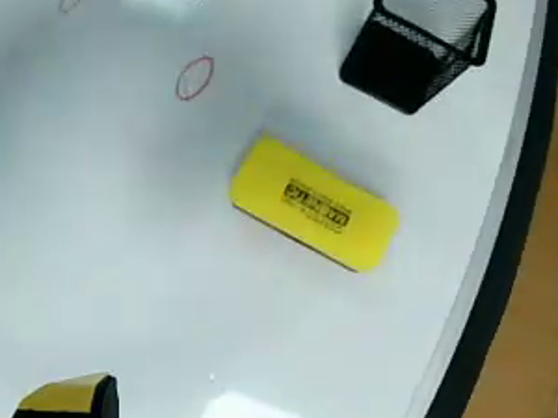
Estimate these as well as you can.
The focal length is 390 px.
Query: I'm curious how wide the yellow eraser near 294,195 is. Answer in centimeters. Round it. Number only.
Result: 5
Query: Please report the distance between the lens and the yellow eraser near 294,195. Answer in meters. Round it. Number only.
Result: 0.25
